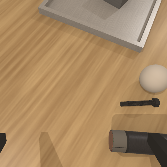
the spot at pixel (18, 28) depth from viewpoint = 8.8 inches
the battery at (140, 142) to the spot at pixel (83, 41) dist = 5.7 inches
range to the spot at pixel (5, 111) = 6.9 inches
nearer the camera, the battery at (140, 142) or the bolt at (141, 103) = the battery
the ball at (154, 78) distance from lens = 6.8 inches
